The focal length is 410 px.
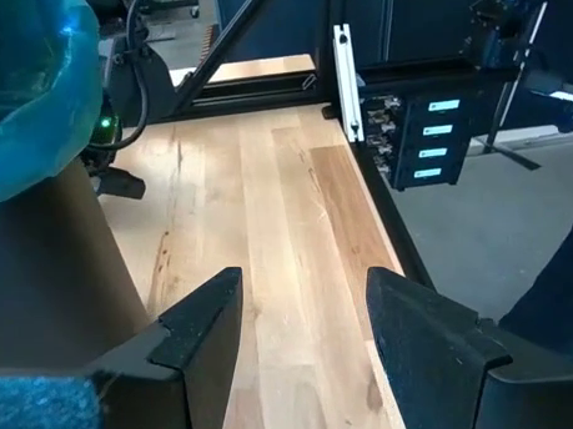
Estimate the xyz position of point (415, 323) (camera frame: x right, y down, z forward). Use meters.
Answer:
(0.024, 0.021, 0.078)

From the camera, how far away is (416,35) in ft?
4.507

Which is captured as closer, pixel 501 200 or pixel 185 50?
pixel 501 200

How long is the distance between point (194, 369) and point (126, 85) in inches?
13.40

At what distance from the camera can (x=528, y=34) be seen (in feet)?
1.863

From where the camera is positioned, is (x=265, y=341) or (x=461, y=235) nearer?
(x=265, y=341)

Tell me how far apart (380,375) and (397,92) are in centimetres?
44.2

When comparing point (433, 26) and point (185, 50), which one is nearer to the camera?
point (433, 26)

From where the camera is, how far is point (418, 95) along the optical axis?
2.006ft

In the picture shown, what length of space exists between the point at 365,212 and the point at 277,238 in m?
0.098

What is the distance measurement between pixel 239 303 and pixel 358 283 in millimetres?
284

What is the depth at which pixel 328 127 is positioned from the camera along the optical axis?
555 mm

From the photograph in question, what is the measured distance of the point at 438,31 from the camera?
1376 mm

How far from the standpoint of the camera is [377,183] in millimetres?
466

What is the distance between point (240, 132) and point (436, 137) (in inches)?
12.57

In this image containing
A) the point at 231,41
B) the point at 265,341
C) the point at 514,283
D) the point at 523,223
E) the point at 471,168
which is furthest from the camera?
the point at 471,168

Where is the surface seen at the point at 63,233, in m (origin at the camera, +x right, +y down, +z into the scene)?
(-0.096, 0.008, 0.168)

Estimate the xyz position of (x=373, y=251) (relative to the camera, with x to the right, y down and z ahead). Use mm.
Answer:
(84, 36, 396)

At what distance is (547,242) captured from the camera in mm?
1384

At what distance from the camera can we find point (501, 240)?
1.401 metres

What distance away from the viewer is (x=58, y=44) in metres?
0.122

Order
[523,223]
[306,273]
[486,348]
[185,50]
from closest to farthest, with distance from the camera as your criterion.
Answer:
[486,348]
[306,273]
[523,223]
[185,50]

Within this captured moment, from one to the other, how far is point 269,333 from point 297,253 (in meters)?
0.090
